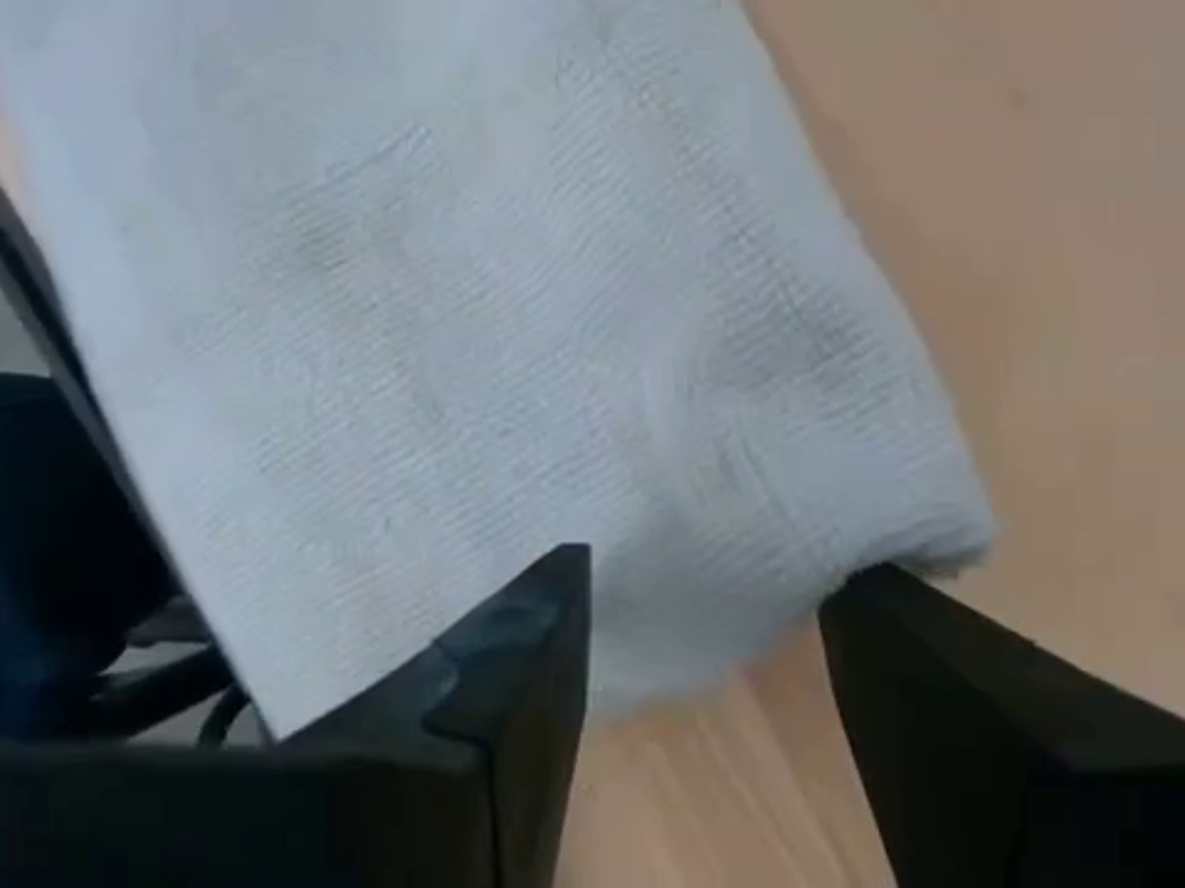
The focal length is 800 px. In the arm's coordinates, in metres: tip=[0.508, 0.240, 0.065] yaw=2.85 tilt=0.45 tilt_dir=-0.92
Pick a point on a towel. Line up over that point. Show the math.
Towel: at (889, 534)
Spot straight below the gripper: (801, 498)
Error right in the image ≈ 0.022 m
Error up in the image ≈ 0.004 m
Image right, in the arm's axes = (cos(yaw), sin(yaw)) = (cos(2.85), sin(2.85)) = (-0.958, 0.287)
Image up, in the arm's axes = (-sin(yaw), cos(yaw)) = (-0.287, -0.958)
Move = error right * image right + error up * image up = 0.022 * (-0.958, 0.287) + 0.004 * (-0.287, -0.958) = (-0.022, 0.002) m
New position = tip + move = (0.508, 0.240) + (-0.022, 0.002) = (0.486, 0.242) m
Distance to move = sqrt((-0.022)^2 + 0.002^2) = 0.022 m
Already lined up (within 0.02 m)? 0.022 >= 0.02, so no
